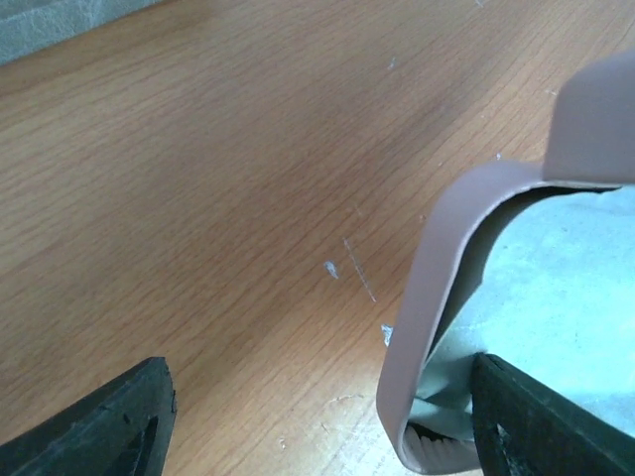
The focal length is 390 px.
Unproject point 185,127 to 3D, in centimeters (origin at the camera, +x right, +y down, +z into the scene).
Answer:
(-5.0, -4.4, 15.1)

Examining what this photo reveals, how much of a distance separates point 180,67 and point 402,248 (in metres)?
0.121

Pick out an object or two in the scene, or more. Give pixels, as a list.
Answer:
- pink wall (437, 297)

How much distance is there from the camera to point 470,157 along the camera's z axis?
0.674 feet

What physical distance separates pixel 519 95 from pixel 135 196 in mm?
224

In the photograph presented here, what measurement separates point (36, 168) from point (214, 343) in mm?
84

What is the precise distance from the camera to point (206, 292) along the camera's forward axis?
0.458ft

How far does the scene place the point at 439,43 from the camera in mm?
218

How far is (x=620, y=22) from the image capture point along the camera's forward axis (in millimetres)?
302

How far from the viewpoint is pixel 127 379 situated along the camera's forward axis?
0.257ft

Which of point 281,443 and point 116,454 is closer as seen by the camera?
point 116,454

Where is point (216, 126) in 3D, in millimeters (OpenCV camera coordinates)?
(-39, -45, 156)

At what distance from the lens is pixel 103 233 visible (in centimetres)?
13.1

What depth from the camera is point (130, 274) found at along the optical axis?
0.132m

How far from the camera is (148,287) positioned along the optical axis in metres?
0.133

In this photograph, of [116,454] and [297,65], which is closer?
[116,454]

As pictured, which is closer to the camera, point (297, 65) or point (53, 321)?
point (53, 321)

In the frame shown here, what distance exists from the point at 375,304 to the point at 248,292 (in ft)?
0.178
